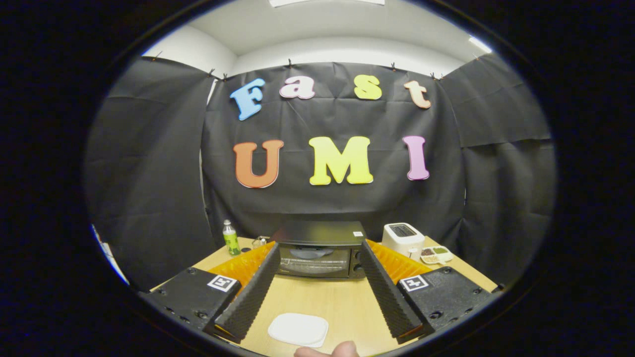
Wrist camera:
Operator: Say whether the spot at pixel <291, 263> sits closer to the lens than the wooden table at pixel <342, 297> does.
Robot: No
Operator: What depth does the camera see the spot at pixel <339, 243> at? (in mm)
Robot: That's 454 mm.
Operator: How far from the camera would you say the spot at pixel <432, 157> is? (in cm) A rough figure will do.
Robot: Roughly 84 cm.
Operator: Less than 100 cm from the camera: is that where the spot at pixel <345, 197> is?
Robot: Yes
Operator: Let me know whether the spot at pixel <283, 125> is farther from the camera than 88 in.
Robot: No
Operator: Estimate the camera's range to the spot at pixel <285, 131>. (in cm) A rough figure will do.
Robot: The depth is 90 cm.
